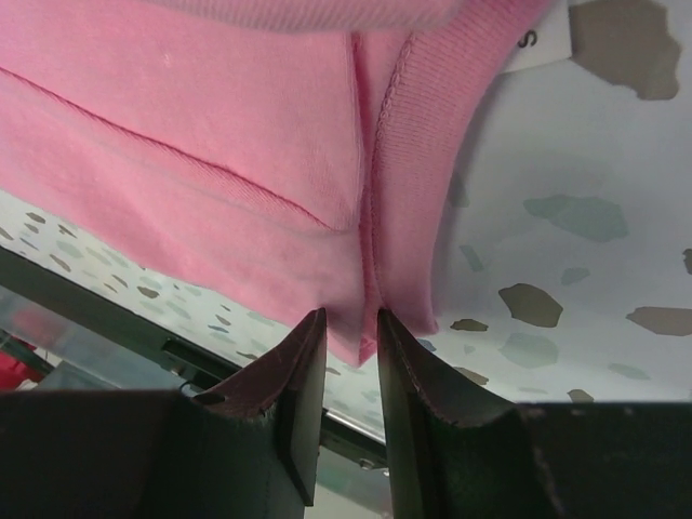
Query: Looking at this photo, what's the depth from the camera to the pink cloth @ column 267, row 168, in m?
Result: 0.102 m
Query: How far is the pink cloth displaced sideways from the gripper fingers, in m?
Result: left 0.020 m
